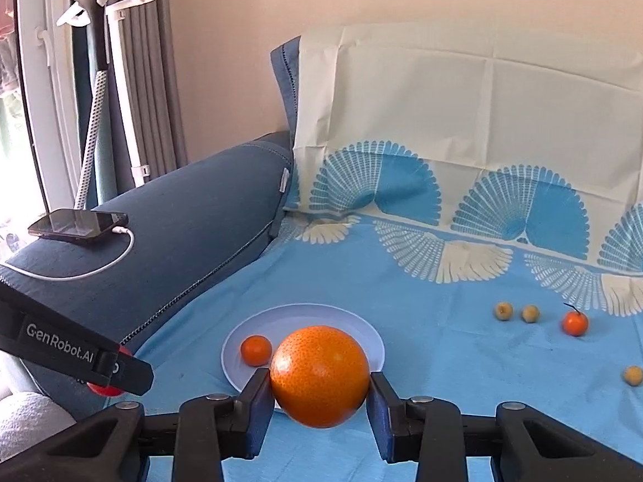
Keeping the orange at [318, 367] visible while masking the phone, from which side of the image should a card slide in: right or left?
left
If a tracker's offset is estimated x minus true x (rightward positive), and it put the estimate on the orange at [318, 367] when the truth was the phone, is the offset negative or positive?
positive
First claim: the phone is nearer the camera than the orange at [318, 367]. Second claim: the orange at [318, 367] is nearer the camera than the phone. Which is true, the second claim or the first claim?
the second claim
